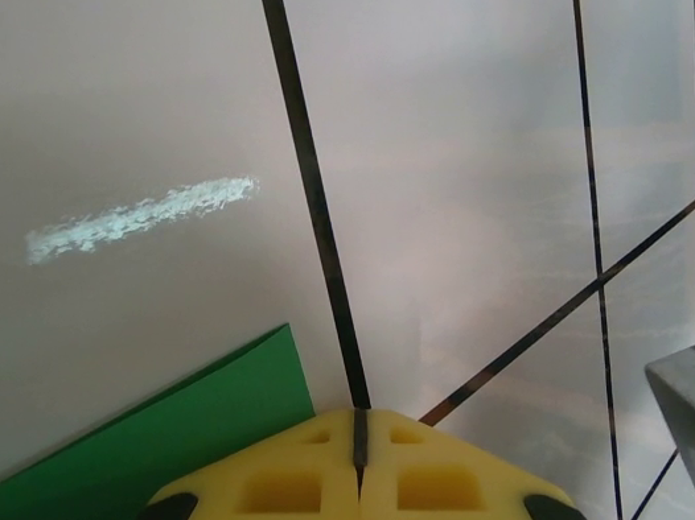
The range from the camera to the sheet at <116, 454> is 7.0 centimeters.
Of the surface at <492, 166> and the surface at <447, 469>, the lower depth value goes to the surface at <447, 469>.
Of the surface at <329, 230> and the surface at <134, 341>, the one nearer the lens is the surface at <134, 341>.
